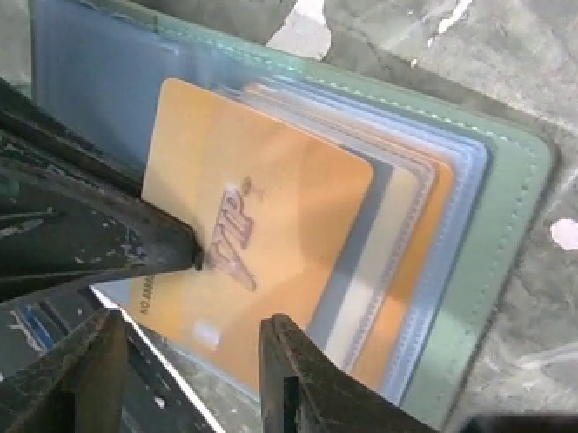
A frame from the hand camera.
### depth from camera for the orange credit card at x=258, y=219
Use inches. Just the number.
7

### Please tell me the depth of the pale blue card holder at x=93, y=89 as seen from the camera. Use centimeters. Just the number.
19

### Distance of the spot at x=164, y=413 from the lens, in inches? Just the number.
10

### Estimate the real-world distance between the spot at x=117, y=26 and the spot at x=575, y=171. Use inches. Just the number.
5

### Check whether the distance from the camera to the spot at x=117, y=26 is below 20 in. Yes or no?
Yes.

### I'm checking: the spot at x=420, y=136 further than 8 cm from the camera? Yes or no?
Yes.

